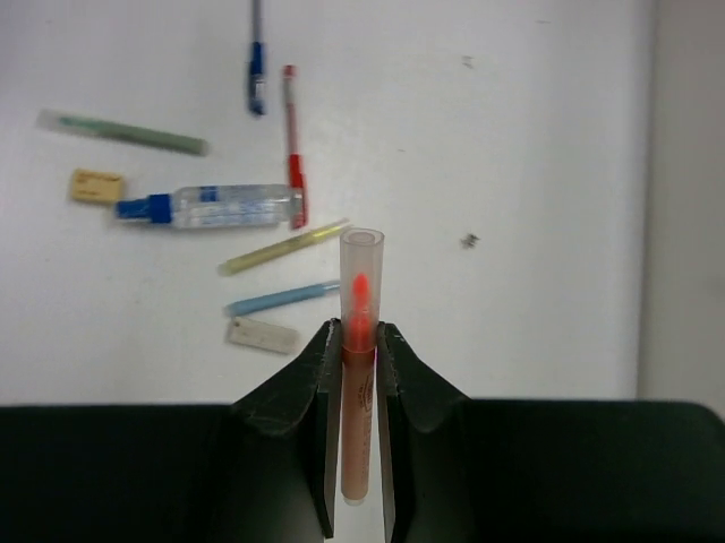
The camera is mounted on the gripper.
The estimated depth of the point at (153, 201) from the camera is 13.1 inches.
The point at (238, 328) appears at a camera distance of 14.0 inches.
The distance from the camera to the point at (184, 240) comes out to 14.0 inches.
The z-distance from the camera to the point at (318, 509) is 3.0 inches.
